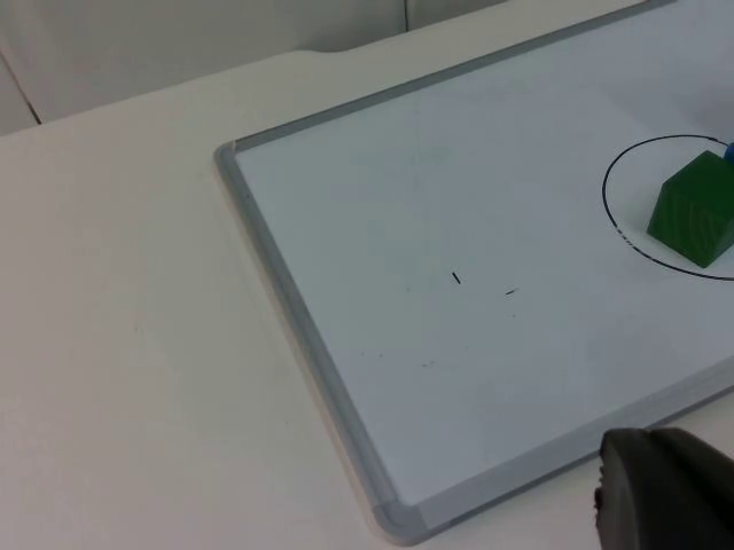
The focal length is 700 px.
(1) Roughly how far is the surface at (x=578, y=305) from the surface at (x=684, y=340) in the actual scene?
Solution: 6.8 centimetres
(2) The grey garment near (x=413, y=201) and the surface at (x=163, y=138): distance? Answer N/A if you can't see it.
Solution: N/A
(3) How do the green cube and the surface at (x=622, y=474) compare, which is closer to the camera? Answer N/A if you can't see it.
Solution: The surface at (x=622, y=474)
